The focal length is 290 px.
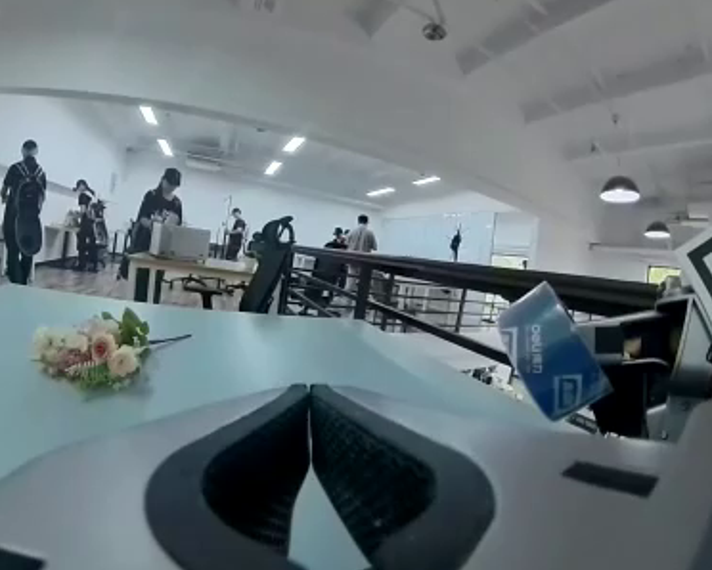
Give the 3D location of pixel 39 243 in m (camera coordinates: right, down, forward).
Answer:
(-3.205, -0.319, 1.886)

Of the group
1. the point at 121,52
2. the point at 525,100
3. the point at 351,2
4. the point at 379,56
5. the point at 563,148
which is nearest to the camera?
the point at 121,52

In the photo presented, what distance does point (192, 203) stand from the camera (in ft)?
15.76

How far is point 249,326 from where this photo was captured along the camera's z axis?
0.74m

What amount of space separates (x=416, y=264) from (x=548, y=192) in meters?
4.71

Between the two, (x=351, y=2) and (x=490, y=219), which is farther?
(x=490, y=219)

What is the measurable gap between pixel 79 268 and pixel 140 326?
18.328 feet

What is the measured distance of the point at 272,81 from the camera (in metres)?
2.24

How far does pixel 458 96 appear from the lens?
3245mm

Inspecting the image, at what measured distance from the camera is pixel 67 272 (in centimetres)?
337.0

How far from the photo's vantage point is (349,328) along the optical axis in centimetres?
94.2

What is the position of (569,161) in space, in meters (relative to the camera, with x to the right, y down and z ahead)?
(4.077, -2.145, 4.641)

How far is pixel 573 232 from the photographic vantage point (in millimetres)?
5007

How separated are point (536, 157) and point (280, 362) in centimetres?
518.8

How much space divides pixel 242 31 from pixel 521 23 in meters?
2.93

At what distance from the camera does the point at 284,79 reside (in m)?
2.29

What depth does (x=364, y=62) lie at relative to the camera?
2616 millimetres

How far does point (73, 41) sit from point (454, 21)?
3.89 meters

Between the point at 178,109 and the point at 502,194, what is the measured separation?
13.900ft

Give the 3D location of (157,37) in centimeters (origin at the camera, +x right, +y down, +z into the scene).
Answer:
(-175.2, -227.4, 167.8)

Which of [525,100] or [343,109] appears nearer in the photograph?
[343,109]

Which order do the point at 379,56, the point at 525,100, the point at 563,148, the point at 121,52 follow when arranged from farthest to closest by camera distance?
1. the point at 563,148
2. the point at 525,100
3. the point at 379,56
4. the point at 121,52

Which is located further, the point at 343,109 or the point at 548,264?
the point at 548,264
